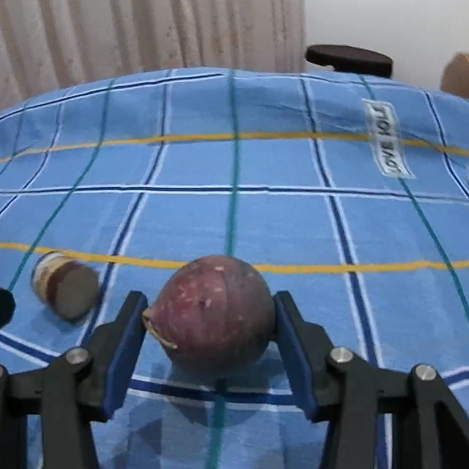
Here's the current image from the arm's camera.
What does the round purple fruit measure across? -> 1.7 inches
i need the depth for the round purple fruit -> 3.7 inches
